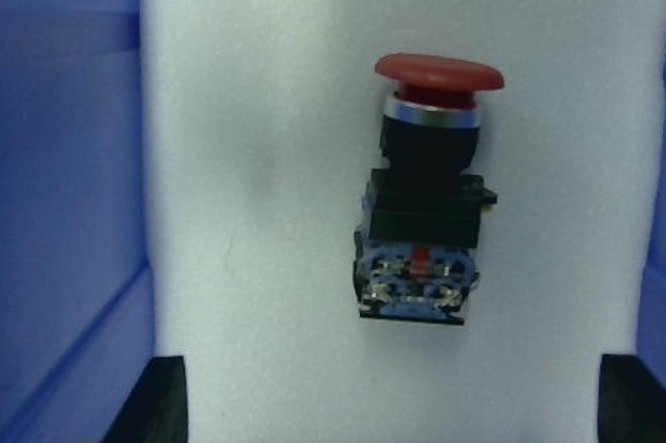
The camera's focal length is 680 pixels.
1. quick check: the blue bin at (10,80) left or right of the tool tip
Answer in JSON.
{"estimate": "left"}
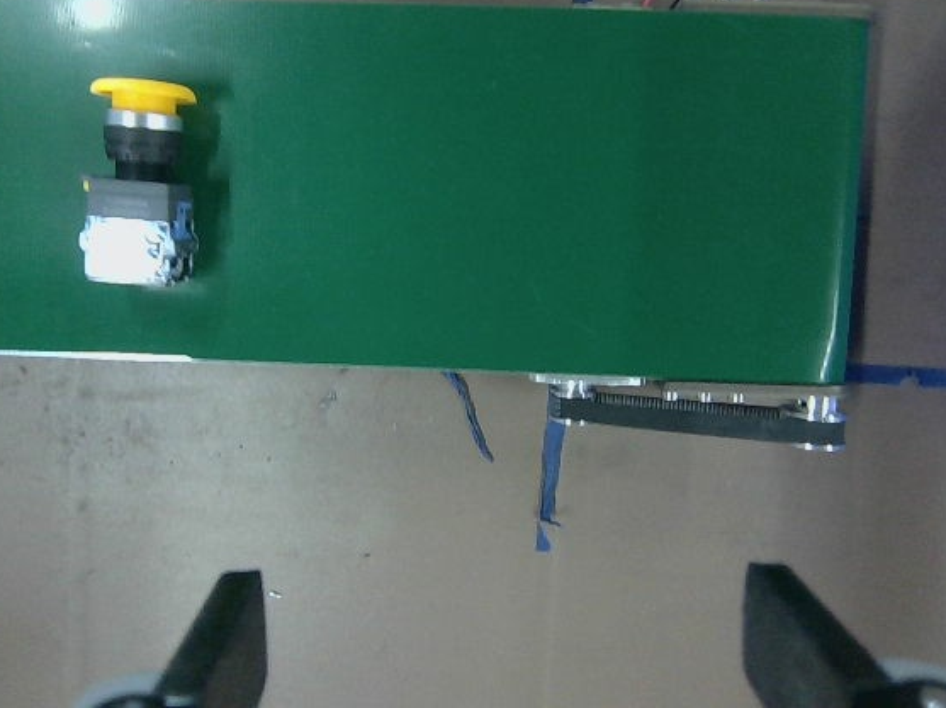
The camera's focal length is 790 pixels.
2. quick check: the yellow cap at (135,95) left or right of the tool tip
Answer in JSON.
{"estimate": "left"}
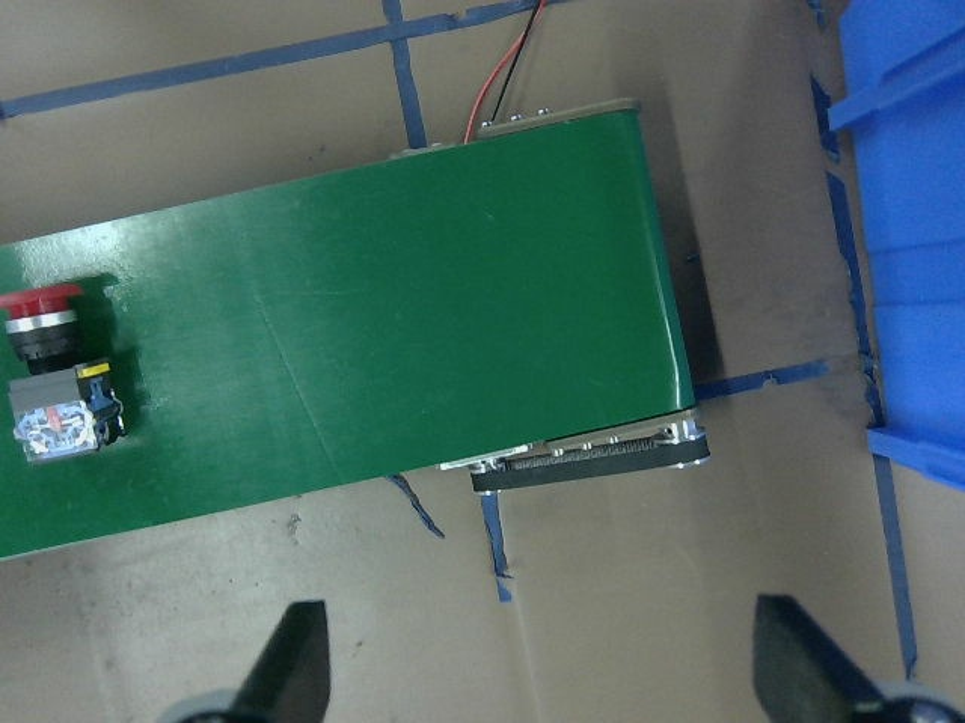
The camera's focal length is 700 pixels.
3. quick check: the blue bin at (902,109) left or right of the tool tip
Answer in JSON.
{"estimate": "right"}
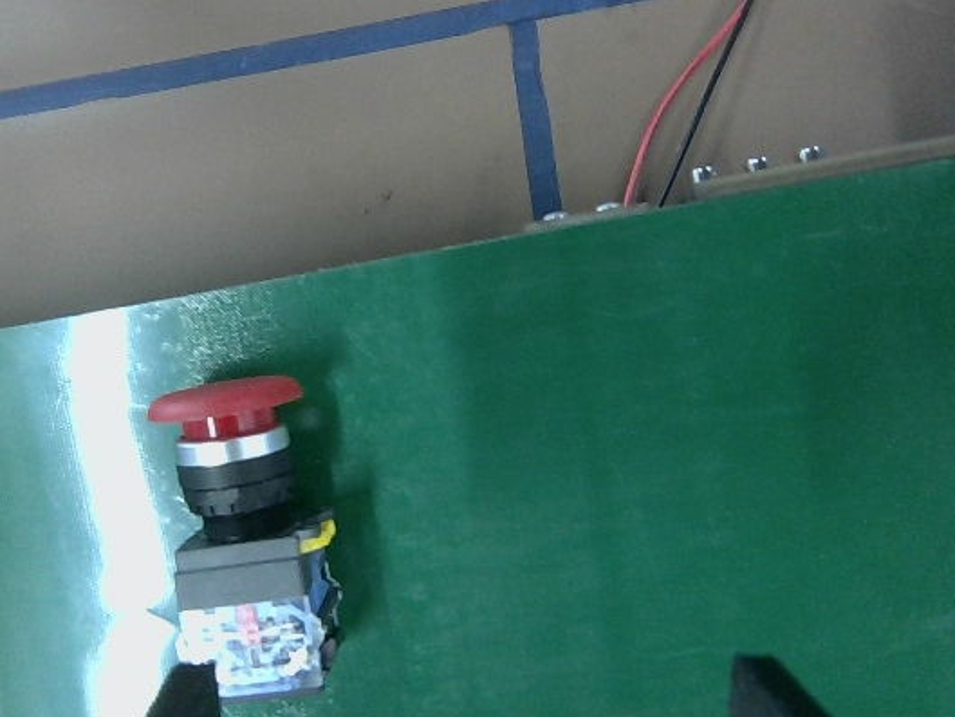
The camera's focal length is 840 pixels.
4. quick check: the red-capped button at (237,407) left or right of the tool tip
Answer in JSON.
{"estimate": "left"}
